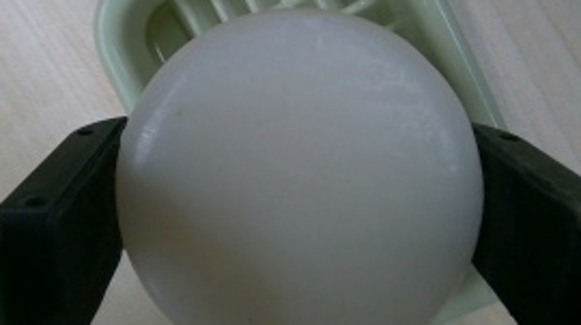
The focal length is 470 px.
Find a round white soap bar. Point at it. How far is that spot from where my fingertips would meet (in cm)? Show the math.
Where the fingertips would meet: pixel (279, 138), depth ~ 11.2 cm
Round white soap bar: pixel (298, 168), depth ~ 7.6 cm
Forward = object depth - fingertip depth = 7.6 - 11.2 = -3.6 cm
Right of the fingertips ~ 0.0 cm
Down from the fingertips ~ 0.3 cm
Straight-line distance = sqrt(forward**2 + right**2 + down**2) = sqrt((-3.6)**2 + 0.0**2 + 0.3**2) = 3.6 cm
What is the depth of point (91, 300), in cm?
7.7
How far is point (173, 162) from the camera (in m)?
0.078
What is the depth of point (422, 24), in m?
0.107
